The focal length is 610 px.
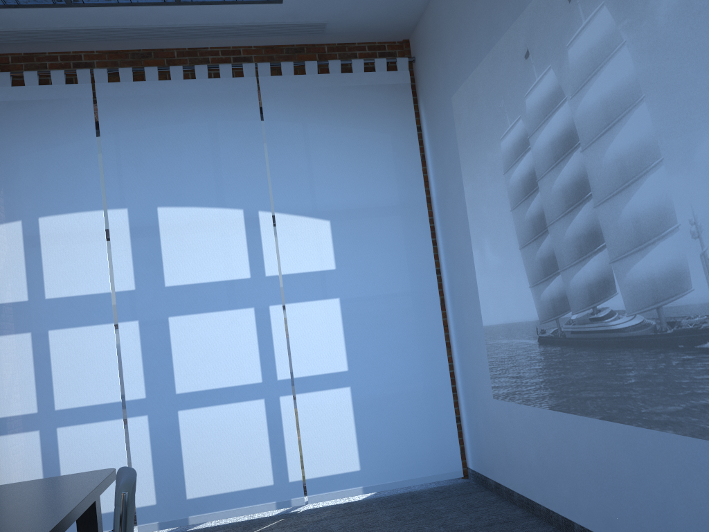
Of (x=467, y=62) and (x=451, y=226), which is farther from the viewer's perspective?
(x=451, y=226)

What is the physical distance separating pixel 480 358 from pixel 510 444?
0.71 m

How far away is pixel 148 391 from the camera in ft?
16.0

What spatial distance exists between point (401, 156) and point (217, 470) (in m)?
3.09

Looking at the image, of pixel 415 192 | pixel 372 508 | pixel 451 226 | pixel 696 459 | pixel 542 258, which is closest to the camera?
pixel 696 459

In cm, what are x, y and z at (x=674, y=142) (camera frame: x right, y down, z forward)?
(131, -61, 252)

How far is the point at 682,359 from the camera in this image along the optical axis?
2606 millimetres

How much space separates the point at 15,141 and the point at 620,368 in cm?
469

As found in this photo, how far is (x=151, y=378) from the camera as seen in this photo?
490cm

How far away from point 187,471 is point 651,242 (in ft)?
12.5

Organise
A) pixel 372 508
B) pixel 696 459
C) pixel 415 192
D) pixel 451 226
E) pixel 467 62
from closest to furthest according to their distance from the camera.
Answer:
1. pixel 696 459
2. pixel 467 62
3. pixel 372 508
4. pixel 451 226
5. pixel 415 192

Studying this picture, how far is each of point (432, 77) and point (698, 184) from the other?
125 inches

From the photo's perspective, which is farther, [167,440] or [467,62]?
[167,440]

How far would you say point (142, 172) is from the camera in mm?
5044

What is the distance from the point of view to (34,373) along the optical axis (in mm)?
4749

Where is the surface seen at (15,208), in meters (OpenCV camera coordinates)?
(-2.67, -0.64, 4.84)

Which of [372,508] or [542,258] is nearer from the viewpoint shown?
[542,258]

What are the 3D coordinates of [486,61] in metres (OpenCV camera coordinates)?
(0.89, -1.54, 4.14)

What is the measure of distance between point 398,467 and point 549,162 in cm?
290

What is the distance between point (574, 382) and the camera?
11.4 ft

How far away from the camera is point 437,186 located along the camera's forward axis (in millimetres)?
5341

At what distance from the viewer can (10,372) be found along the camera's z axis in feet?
15.5

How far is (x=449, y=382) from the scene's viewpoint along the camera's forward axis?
17.5 feet
